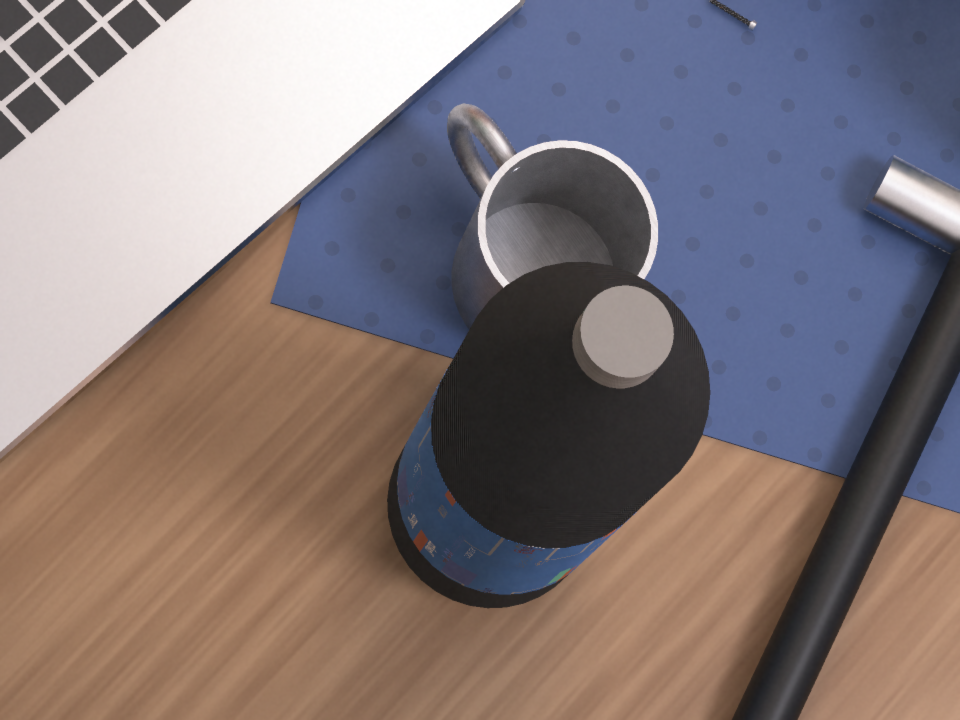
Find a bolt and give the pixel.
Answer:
(736,15)

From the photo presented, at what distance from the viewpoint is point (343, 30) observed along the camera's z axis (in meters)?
1.22

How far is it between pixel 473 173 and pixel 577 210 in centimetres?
5.1

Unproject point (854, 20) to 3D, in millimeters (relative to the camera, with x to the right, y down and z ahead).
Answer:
(168, -152, 1266)

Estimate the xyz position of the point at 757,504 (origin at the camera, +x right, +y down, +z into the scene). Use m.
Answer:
(0.119, 0.062, 1.211)

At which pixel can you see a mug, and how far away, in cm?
[543,210], 122.2 cm

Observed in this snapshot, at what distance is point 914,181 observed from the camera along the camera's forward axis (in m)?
1.22

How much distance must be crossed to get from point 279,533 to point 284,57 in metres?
0.20

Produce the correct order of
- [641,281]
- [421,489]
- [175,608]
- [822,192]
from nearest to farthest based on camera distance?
[641,281] < [421,489] < [175,608] < [822,192]

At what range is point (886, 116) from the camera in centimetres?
125.7

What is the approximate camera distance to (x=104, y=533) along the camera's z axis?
46.06 inches

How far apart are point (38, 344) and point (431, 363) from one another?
0.545 ft

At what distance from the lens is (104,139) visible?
1.19 meters

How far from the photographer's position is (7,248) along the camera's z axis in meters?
1.18

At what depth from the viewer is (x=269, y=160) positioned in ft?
3.94

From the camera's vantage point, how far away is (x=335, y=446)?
1.19m

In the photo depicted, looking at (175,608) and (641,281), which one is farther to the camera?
(175,608)

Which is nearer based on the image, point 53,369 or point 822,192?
point 53,369

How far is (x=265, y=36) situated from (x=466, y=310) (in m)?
0.15
